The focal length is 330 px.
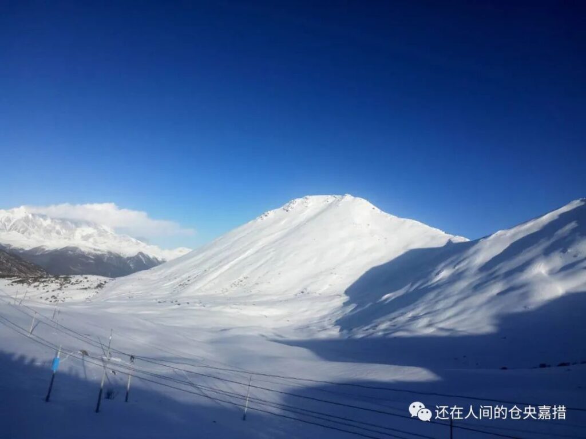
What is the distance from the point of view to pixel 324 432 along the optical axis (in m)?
12.0

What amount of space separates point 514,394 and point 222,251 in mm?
70860

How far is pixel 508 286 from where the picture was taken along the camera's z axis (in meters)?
28.9

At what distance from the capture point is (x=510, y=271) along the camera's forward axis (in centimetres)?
3094

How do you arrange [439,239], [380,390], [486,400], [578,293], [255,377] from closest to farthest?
[486,400] → [380,390] → [255,377] → [578,293] → [439,239]

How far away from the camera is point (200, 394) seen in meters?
15.1

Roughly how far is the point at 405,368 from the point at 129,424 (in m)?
14.7

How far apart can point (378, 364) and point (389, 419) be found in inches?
311

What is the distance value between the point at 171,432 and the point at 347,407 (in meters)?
7.70

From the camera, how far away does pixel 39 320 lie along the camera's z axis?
24500mm

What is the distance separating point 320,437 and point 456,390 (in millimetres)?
7367

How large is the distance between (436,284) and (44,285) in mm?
66505

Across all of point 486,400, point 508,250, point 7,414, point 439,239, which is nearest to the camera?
point 7,414

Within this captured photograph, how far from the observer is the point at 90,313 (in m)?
34.2

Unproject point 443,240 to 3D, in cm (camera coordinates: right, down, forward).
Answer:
(2837, 405, 6191)

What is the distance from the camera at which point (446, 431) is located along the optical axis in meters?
11.3

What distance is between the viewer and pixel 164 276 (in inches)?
2820

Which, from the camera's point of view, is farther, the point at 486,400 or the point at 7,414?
the point at 486,400

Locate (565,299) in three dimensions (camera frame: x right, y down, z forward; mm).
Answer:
(20026, 5917, 24125)

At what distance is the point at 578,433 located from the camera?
9.92 metres

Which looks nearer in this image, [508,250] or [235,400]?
[235,400]

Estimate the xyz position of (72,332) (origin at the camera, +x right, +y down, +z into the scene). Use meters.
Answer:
(-15.39, 7.90, 22.92)

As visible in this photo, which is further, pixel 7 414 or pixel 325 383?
pixel 325 383
